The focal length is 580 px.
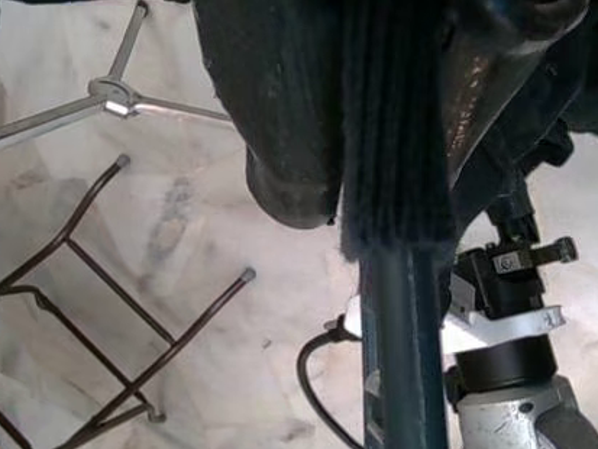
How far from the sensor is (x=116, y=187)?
4.531 ft

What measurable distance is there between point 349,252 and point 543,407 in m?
0.281

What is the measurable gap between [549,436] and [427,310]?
0.272 meters

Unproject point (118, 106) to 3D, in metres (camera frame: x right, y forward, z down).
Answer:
(-0.294, 0.960, -0.191)

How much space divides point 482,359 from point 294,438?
1.183 metres

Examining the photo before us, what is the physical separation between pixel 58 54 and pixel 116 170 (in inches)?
11.17

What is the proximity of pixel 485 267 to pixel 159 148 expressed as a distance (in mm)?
1037

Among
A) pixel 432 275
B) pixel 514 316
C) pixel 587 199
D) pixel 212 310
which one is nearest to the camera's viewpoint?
pixel 432 275

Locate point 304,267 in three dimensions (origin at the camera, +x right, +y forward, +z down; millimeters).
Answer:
(13, 1231, 91)

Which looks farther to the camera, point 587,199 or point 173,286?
point 173,286

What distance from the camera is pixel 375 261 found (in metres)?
0.063

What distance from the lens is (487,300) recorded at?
32.8 cm

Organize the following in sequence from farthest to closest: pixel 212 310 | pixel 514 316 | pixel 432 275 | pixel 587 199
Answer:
1. pixel 212 310
2. pixel 587 199
3. pixel 514 316
4. pixel 432 275

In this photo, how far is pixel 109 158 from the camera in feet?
4.449

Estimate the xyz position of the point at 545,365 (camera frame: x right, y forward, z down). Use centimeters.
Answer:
(13.6, 31.4, 7.8)

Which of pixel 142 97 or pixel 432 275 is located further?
pixel 142 97

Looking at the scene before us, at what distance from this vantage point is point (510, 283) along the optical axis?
330 mm

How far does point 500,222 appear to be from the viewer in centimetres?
35.7

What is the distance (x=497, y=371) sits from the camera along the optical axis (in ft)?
1.029

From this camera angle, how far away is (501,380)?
0.312 meters

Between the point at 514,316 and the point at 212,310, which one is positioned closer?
the point at 514,316

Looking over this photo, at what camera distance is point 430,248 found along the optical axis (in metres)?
0.062

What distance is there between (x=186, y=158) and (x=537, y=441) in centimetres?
105.6
